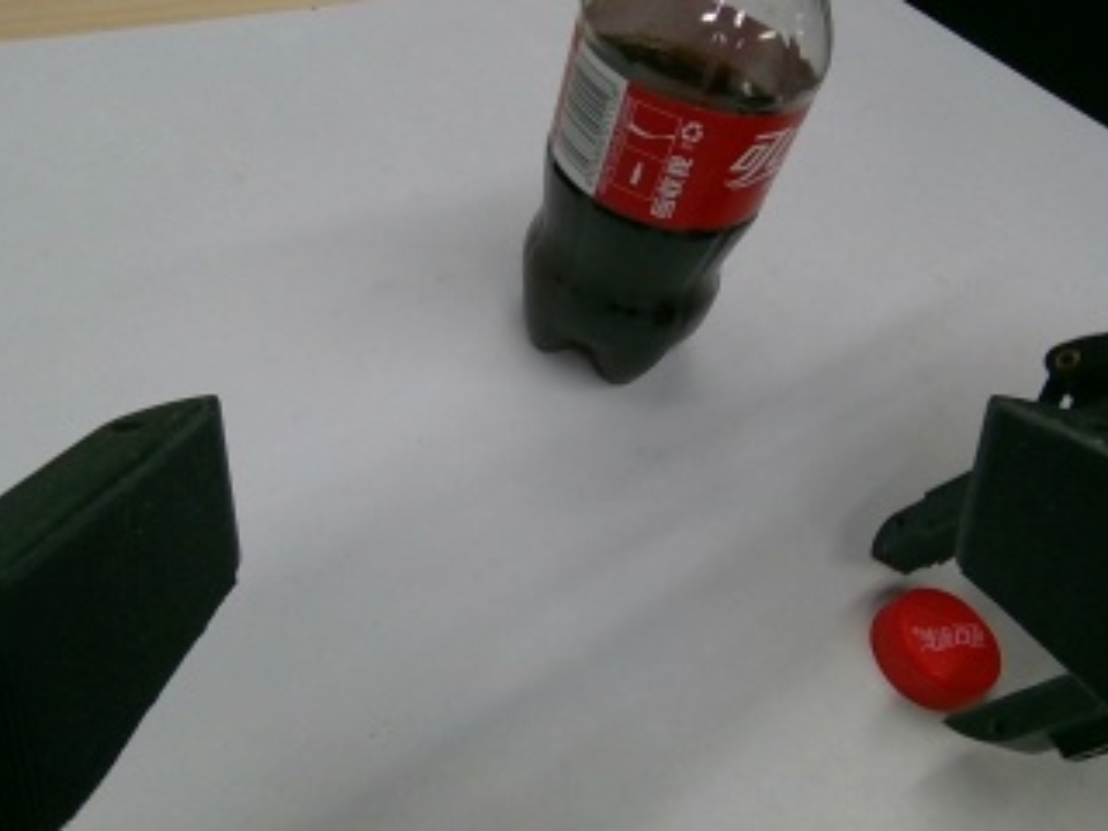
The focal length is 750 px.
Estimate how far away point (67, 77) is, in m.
0.28
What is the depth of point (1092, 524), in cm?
7.3
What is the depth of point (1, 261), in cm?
21.8
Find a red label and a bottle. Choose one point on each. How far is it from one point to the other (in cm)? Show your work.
Red label: at (673, 161), depth ~ 17.4 cm
Bottle: at (690, 81), depth ~ 16.3 cm
Difference across the image ~ 1.4 cm
Depth difference = 17.4 - 16.3 = 1.1 cm
Distance = sqrt(difference across the image**2 + depth difference**2) = sqrt(1.4**2 + 1.1**2) = 1.8 cm
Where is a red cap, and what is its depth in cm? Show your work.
Position in the image: (936, 652)
Edge pixels: (892, 685), (975, 616)
Apparent span = sqrt((975 - 892)**2 + (685 - 616)**2) = 108 px
Actual span ~ 2.8 cm
Depth = focal length * actual span / apparent span = 750 * 2.8 / 108 = 19.4 cm
